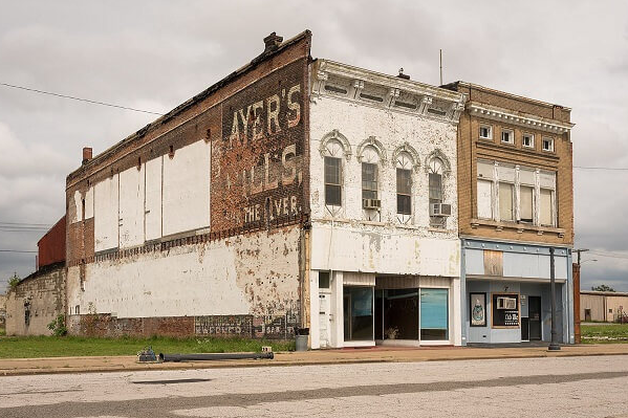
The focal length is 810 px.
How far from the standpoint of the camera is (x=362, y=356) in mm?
26704

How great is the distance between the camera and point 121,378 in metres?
17.8

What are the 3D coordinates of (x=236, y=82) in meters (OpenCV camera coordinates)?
(-3.57, -5.84, 37.06)

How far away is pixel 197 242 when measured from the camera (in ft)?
130

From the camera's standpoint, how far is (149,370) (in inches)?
805

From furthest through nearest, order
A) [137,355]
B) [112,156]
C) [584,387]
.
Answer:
[112,156] > [137,355] > [584,387]

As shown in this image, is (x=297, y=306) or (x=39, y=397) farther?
(x=297, y=306)

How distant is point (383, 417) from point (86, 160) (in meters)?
49.1

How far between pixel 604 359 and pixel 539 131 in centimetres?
1569

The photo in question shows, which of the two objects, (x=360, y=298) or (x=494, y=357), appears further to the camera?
(x=360, y=298)

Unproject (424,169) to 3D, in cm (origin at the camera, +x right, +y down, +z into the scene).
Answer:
(483, -175, 3529)

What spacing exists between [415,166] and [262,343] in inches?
395

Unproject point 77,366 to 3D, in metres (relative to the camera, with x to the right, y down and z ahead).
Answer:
(-5.95, 3.95, 20.29)

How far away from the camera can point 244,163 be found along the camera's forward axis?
3598 centimetres

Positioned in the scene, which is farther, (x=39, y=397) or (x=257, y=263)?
(x=257, y=263)

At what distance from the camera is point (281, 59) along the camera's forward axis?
1314 inches

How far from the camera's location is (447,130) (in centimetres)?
3640

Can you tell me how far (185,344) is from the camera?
37308 millimetres

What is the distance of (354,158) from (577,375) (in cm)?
1544

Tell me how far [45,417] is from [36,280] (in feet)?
180

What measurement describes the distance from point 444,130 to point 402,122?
254 cm

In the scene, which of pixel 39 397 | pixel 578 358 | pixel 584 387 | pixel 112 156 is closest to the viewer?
pixel 39 397

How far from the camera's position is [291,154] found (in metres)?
32.5
